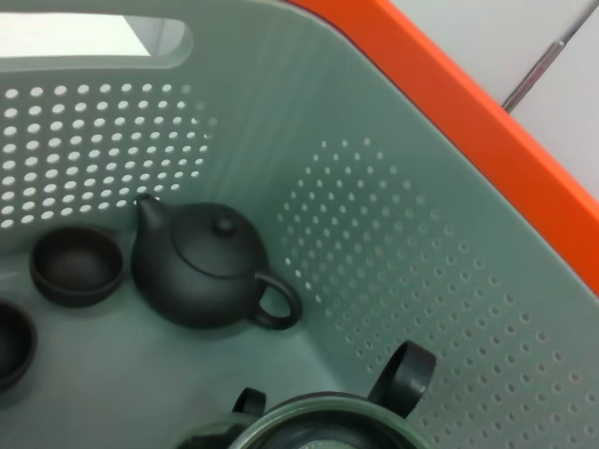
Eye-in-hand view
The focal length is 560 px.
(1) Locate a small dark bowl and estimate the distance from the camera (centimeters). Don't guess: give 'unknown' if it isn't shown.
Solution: [76, 266], 31.9 centimeters
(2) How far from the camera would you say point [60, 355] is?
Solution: around 29.6 centimeters
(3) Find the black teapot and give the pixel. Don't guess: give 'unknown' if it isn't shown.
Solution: [208, 271]
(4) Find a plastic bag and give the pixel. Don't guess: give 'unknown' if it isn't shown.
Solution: unknown
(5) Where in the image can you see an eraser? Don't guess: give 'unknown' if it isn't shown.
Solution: unknown
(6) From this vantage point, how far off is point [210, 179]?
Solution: around 35.2 centimeters
